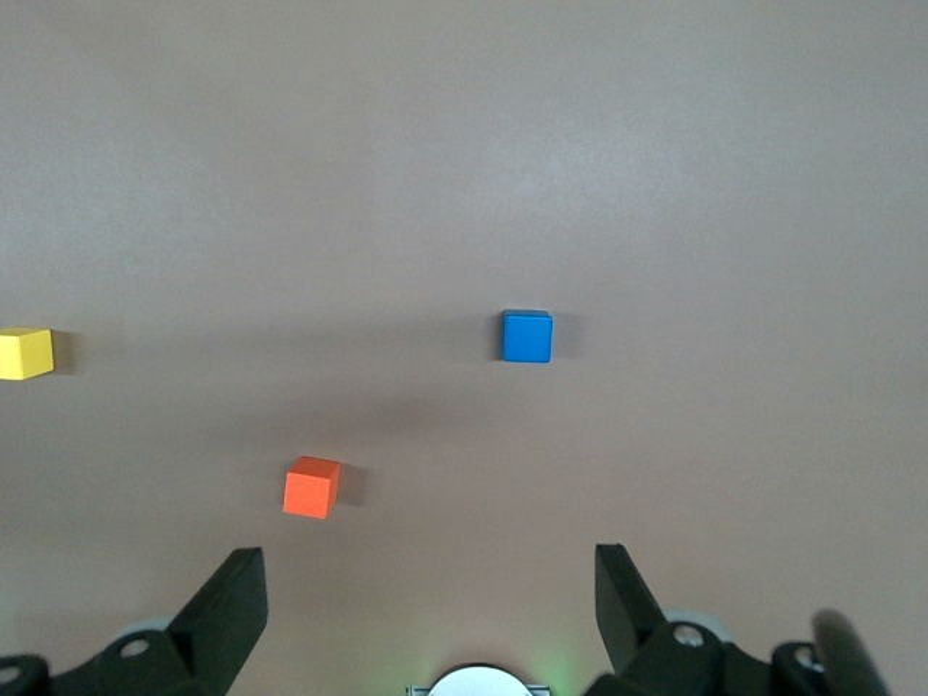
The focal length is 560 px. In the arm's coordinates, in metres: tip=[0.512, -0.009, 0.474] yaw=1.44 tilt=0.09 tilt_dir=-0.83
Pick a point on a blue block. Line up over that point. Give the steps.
Blue block: at (527, 326)
Where the gripper would land: (479, 323)
Error right in the picture: about 0.050 m
Error up in the picture: about 0.004 m
Picture right, in the arm's axes = (cos(yaw), sin(yaw)) = (cos(1.44), sin(1.44)) = (0.130, 0.991)
Picture up, in the arm's axes = (-sin(yaw), cos(yaw)) = (-0.991, 0.130)
Move = error right * picture right + error up * picture up = 0.050 * (0.130, 0.991) + 0.004 * (-0.991, 0.130) = (0.003, 0.050) m
Goal = tip + move = (0.512, -0.009) + (0.003, 0.050) = (0.515, 0.041) m
Length of the move = sqrt(0.003^2 + 0.050^2) = 0.050 m
Lined up to begin with (within 0.02 m)? 0.050 >= 0.02, so no
